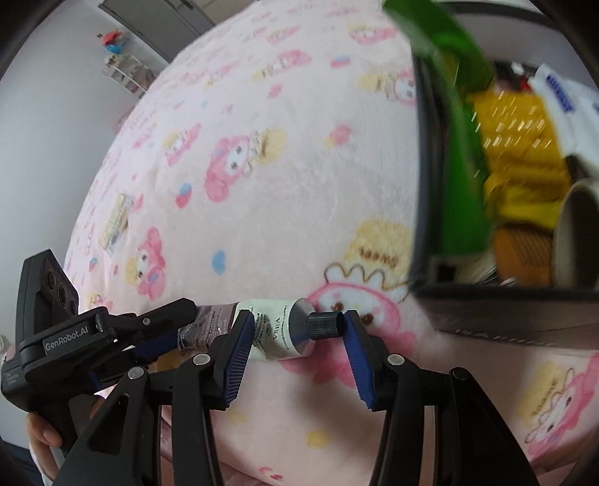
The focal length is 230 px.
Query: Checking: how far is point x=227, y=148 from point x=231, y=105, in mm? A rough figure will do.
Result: 100
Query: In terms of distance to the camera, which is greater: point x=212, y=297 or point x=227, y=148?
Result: point x=227, y=148
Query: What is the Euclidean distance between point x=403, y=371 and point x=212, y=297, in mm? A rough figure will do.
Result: 147
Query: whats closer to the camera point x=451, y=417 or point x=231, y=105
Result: point x=451, y=417
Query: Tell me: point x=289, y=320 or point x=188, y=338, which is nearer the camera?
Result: point x=289, y=320
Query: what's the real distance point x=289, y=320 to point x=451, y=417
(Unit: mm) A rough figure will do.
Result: 86
